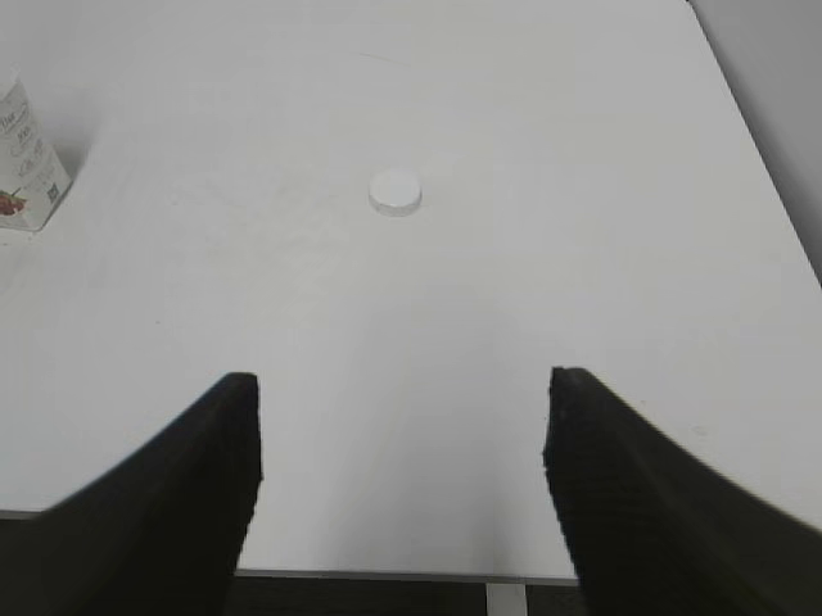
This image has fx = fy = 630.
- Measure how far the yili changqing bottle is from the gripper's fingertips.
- 39.3 cm
